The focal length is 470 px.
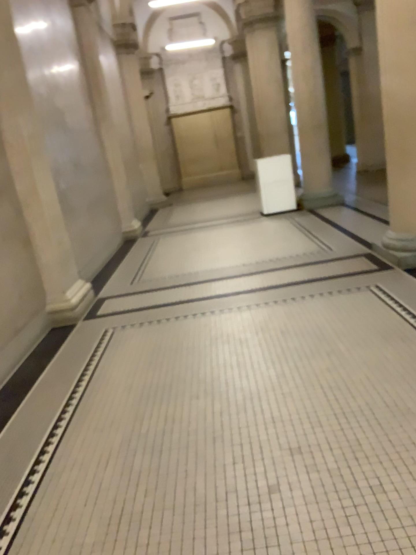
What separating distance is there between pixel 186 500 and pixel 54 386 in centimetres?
161

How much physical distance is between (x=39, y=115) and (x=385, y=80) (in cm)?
325

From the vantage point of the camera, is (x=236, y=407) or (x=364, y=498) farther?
(x=236, y=407)

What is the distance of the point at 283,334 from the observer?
3.41 m

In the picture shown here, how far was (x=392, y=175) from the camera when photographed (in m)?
4.38

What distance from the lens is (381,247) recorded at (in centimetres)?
488

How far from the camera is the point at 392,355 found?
281cm

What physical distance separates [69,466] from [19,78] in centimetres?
343

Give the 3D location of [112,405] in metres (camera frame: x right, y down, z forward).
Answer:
(-0.58, 0.78, 2.83)

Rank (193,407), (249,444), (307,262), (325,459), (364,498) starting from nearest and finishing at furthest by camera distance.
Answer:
(364,498)
(325,459)
(249,444)
(193,407)
(307,262)

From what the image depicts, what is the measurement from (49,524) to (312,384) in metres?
1.50

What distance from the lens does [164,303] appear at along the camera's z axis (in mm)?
4512

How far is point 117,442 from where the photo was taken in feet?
8.05

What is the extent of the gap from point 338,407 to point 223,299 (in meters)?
2.09

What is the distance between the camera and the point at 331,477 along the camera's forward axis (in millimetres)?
1949

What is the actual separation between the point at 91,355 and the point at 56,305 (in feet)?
3.50

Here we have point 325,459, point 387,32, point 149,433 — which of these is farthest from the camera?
point 387,32

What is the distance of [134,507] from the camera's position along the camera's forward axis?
1.98 m

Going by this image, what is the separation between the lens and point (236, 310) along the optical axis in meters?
4.06

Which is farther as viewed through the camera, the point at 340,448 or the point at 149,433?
the point at 149,433

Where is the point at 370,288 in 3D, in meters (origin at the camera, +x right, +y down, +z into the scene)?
(1.37, 0.11, 3.97)

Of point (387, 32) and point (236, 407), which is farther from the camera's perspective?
point (387, 32)

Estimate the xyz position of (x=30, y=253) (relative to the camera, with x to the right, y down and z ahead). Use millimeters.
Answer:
(-1611, -200, 4234)
